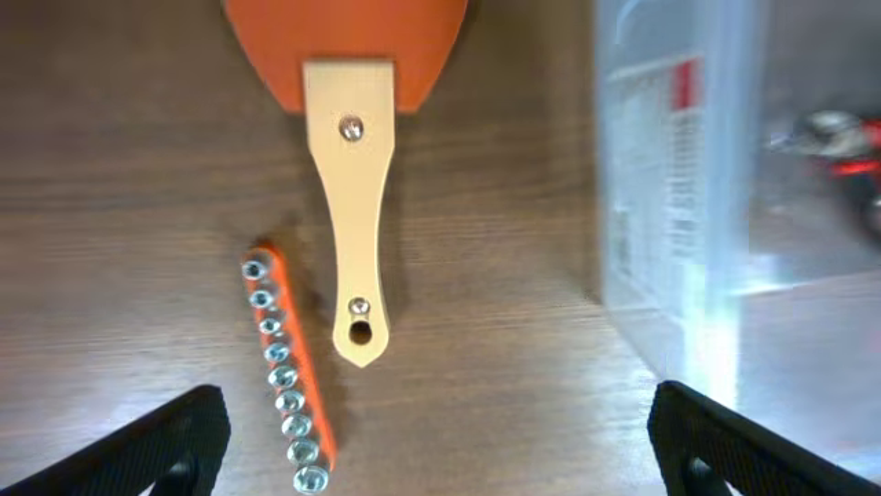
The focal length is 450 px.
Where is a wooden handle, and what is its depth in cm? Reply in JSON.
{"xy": [350, 87], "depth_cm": 17.2}
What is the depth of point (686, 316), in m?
0.13
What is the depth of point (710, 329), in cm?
12.2
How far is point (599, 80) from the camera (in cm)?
19.4
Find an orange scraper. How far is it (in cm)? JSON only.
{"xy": [347, 55], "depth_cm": 17.2}
